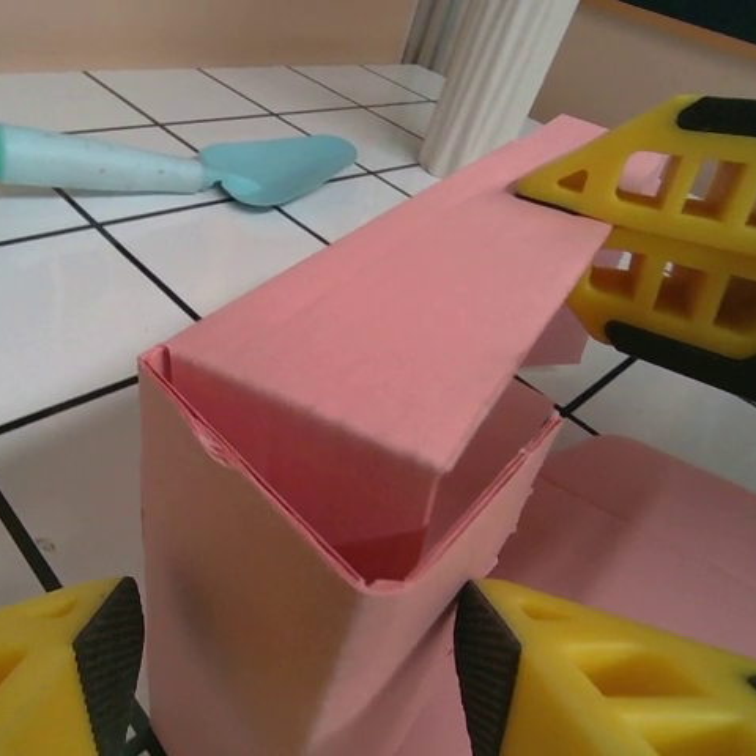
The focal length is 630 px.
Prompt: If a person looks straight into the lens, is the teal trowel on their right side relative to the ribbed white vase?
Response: yes

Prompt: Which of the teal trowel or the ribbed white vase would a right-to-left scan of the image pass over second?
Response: the teal trowel

